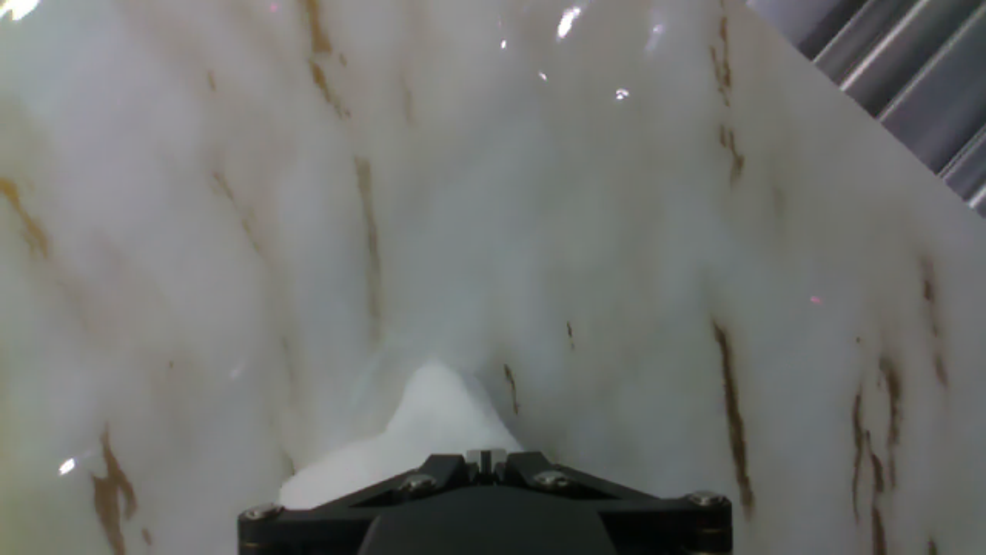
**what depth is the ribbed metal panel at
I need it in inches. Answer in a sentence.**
The camera is 12.4 inches from the ribbed metal panel.

